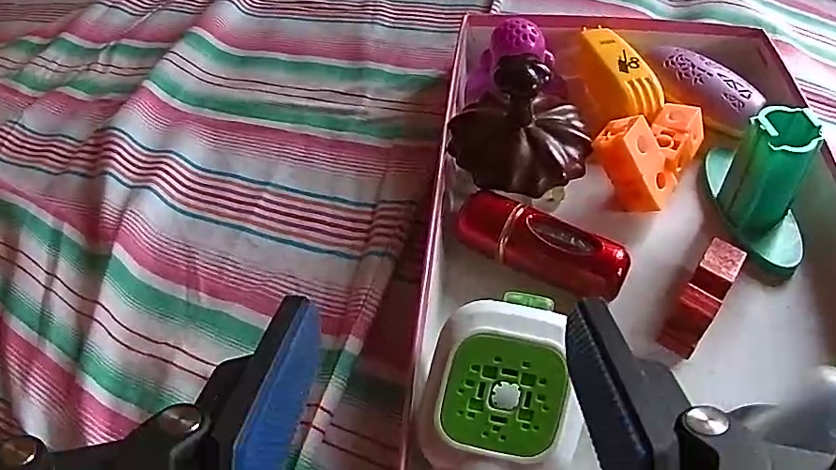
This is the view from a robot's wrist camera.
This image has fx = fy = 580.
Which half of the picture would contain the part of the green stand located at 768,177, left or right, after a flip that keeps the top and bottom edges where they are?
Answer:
left
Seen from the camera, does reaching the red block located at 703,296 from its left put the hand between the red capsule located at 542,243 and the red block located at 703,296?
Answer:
yes
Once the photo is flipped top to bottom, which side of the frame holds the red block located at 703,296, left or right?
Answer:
right
